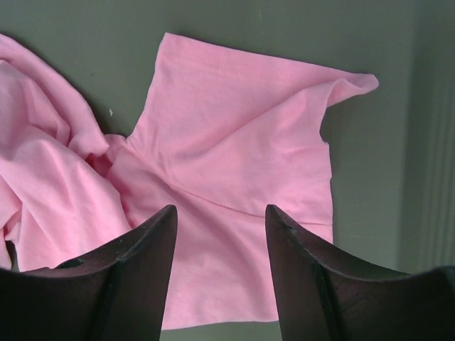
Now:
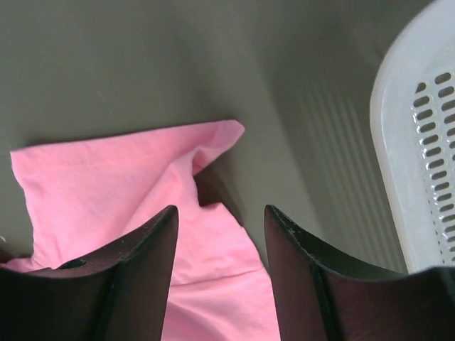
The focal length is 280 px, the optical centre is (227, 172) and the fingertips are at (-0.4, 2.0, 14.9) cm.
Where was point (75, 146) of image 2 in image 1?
[218, 50]
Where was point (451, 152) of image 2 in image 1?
out of view
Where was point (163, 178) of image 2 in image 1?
[280, 106]
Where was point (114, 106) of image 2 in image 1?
[268, 27]
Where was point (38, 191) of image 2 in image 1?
[166, 78]
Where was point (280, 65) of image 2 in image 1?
[434, 42]
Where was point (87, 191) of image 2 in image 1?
[206, 94]
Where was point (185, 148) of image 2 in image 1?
[313, 86]
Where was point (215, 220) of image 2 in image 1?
[311, 161]
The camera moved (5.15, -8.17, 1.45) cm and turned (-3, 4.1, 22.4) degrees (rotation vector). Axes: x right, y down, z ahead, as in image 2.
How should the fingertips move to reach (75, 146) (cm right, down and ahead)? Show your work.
In image 1: (218, 50)
Lens distortion: small
With the camera's turn undone = (218, 50) rotated by (3, -4.1, -22.4) degrees = (147, 48)
Shift in y = 48 − 146 = -98 px
Pixels from centre = 48 − 172 = -124 px
Depth = (focal length × move down − pixels from centre × move ahead) ÷ shift = (280 × (-8.17) − (-124) × 1.45) ÷ (-98) = (-2287.6 − (-179.8)) ÷ (-98) = -2107.8 ÷ (-98) = 21.5 cm
Right of the camera = (x − centre x) × depth ÷ focal length = (75 − 227) × 21.5 ÷ 280 = -11.7 cm
Down from the camera = (y − centre y) × depth ÷ focal length = (146 − 172) × 21.5 ÷ 280 = -2.0 cm
Offset = (right, down, depth) − fingertips = (-11.7, -2.0, 21.5) − (-0.4, 2.0, 14.9) = (-11.3, -4.0, 6.6) cm
Is that point where the fingertips would close? no
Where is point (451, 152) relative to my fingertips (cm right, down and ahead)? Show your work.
In image 1: out of view, so can't triangulate
Depth ≈ 19.5 cm
Right of the camera ≈ 15.8 cm
Down from the camera ≈ -1.5 cm
Offset = (right, down, depth) − fingertips = (15.8, -1.5, 19.5) − (-0.4, 2.0, 14.9) = (16.2, -3.5, 4.6) cm
Is that point where the fingertips would close? no
